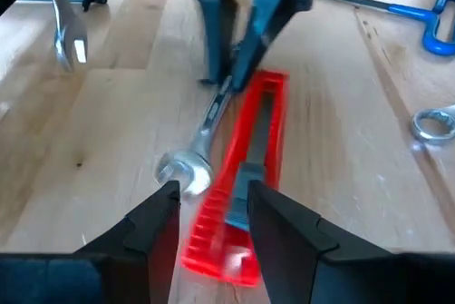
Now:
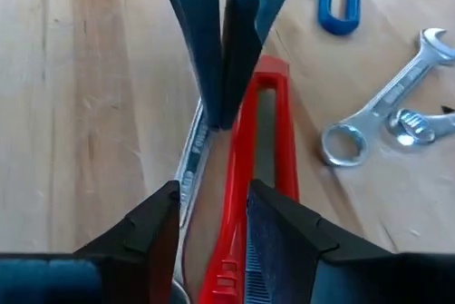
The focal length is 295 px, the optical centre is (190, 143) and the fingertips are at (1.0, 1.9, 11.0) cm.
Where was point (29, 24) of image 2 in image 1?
[194, 31]
